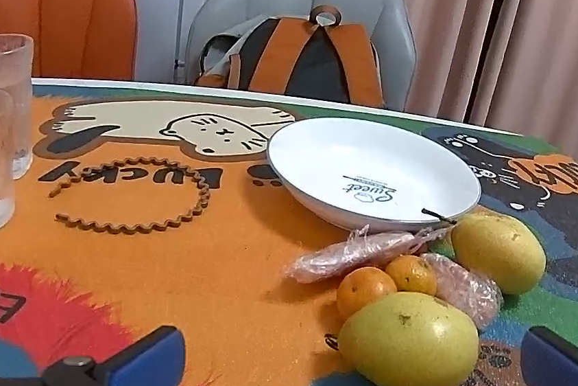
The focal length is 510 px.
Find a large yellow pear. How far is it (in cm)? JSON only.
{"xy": [412, 344], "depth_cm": 27.3}
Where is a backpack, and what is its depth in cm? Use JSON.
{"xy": [324, 59], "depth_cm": 95.0}
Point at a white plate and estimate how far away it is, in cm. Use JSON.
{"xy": [358, 174], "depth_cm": 53.0}
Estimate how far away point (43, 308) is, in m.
0.293
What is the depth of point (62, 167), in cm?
44.2
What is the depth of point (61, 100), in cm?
57.1
